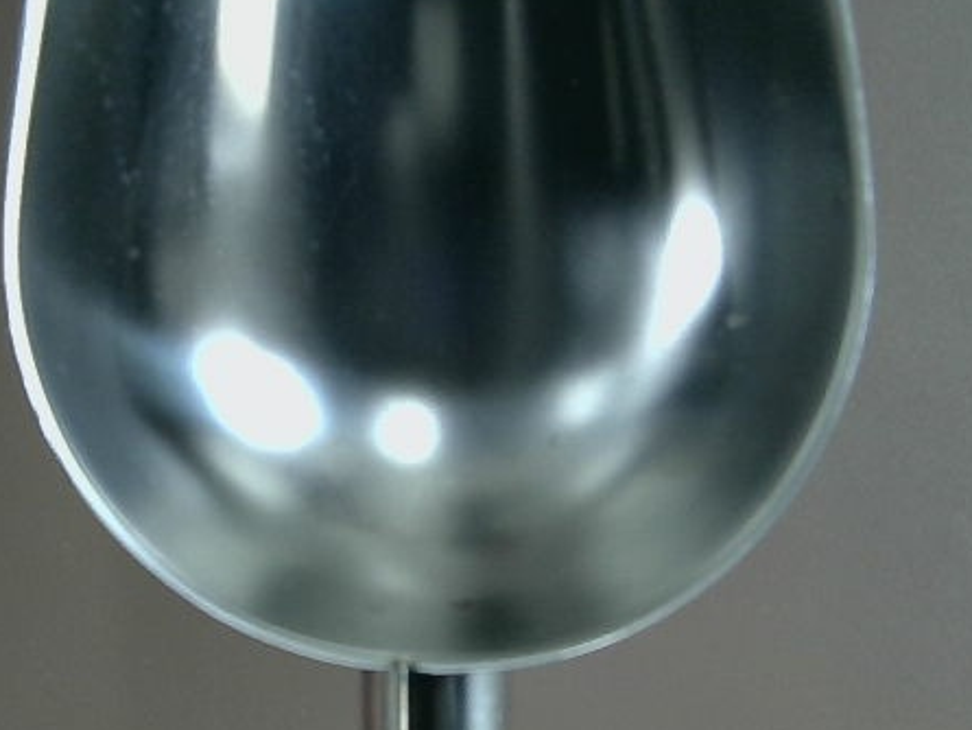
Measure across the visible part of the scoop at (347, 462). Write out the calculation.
Physical span ~ 9.9 cm
Opposite edges: (62, 462), (811, 462)
Span in the image = 811 - 62 = 749 px
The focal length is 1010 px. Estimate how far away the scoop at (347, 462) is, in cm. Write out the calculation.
Distance from the camera = focal length * physical span / span in the image = 1010 * 9.9 / 749 = 13.3 cm
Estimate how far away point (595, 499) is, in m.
0.137
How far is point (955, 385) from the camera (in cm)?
25.0
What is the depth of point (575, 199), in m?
0.138
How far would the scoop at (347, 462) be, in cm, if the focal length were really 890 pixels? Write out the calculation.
Distance from the camera = focal length * physical span / span in the image = 890 * 9.9 / 749 = 11.8 cm
